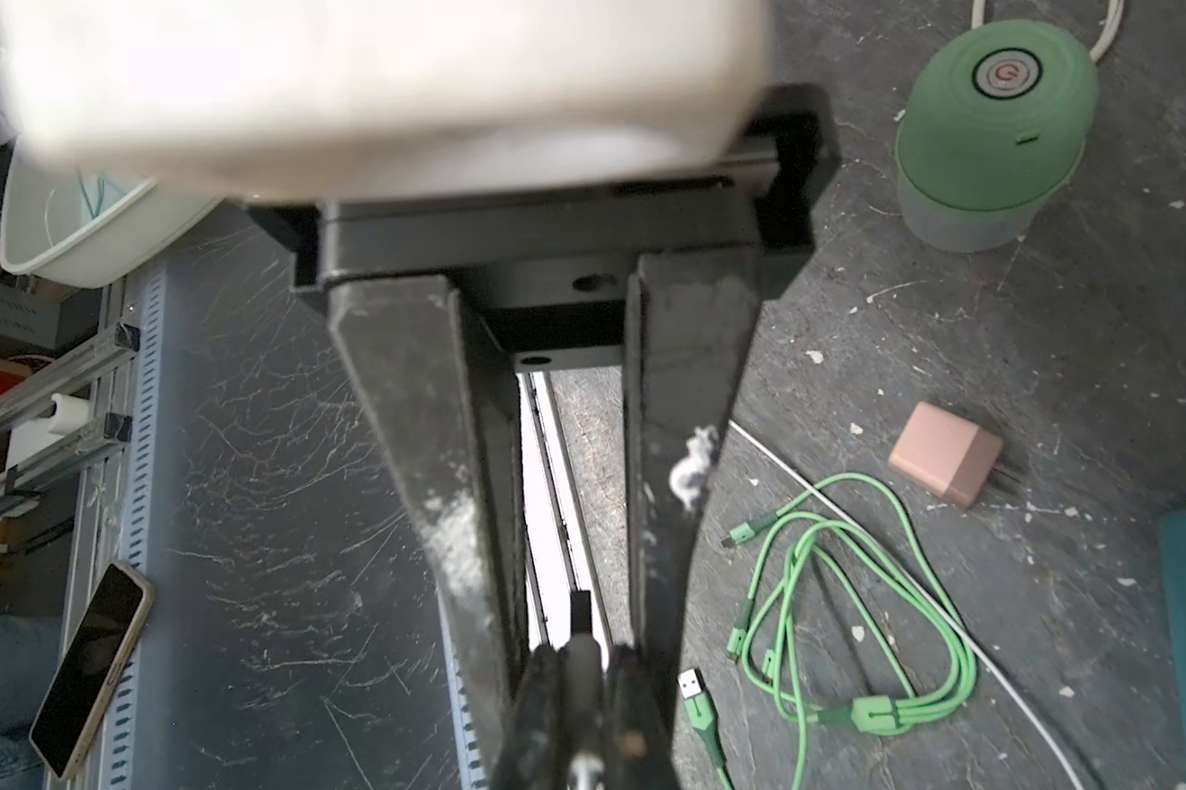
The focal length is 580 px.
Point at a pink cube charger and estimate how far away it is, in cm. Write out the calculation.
Location: (947, 463)
Opposite edges: (927, 489), (964, 419)
Size in the image = sqrt((964 - 927)**2 + (489 - 419)**2) = 79 px
Physical size ~ 4.2 cm
Depth = focal length * physical size / size in the image = 580 * 4.2 / 79 = 30.8 cm
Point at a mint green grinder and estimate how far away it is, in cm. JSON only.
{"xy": [997, 121], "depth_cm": 28.5}
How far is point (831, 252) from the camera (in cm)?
41.2
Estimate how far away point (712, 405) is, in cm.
9.2
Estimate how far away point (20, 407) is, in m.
0.733
